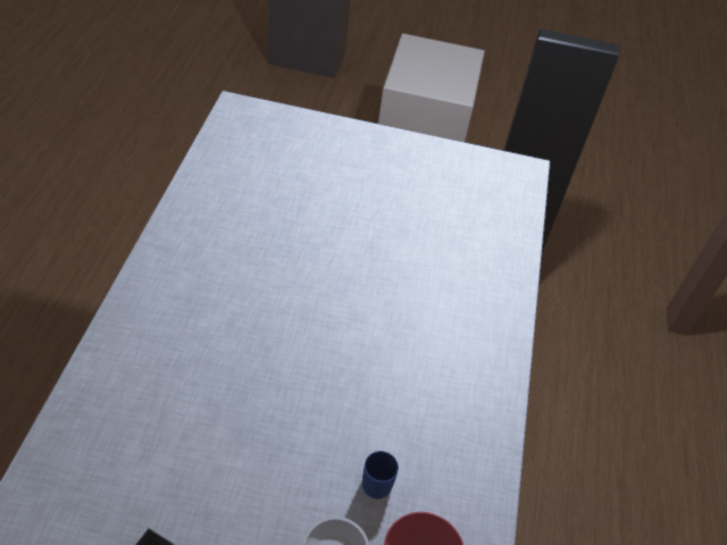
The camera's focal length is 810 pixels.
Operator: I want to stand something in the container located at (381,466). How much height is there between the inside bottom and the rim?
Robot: around 5.0 cm
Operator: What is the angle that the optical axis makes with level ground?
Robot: around 48°
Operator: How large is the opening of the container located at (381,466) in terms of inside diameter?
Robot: around 4.4 cm
